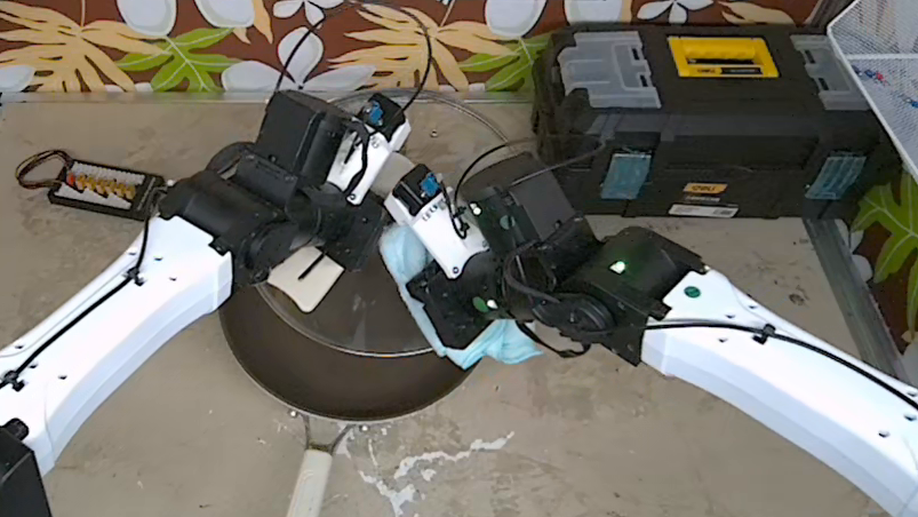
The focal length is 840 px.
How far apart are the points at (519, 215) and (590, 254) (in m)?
0.07
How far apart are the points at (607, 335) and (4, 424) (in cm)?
37.5
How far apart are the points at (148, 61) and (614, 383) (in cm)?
77.0
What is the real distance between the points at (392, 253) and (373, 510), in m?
0.28
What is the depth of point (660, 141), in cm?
96.9
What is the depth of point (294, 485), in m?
0.78
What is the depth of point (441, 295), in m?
0.69
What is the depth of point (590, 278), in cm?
56.1
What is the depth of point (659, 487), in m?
0.88
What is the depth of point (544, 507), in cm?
86.6
